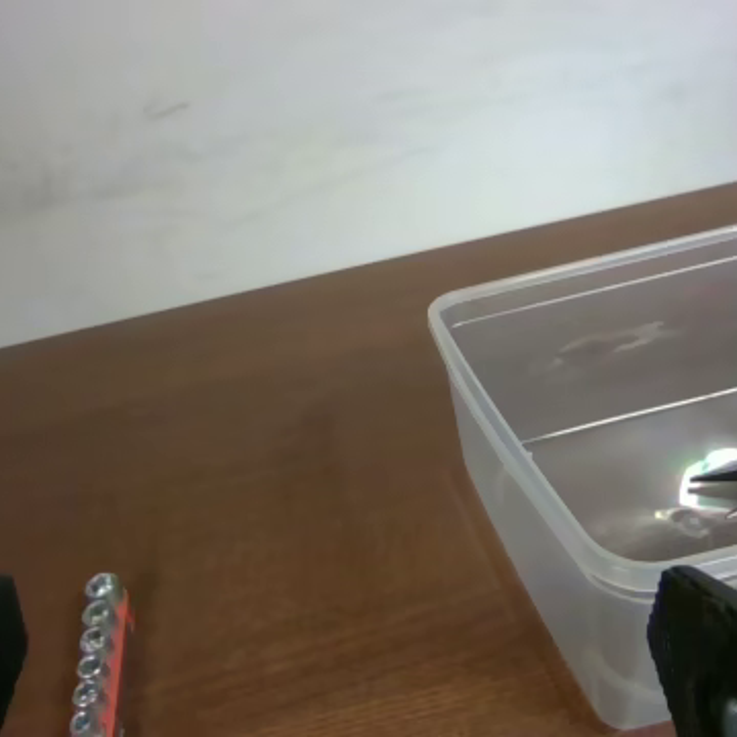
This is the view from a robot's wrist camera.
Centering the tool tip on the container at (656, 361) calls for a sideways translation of 17 cm right.
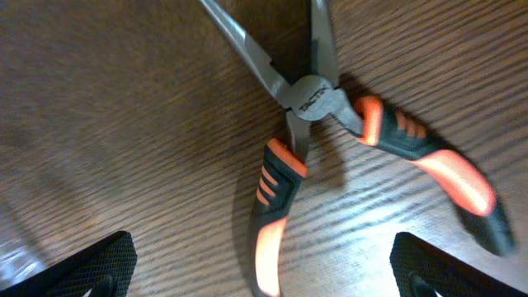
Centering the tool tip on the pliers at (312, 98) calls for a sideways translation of 2 cm right.
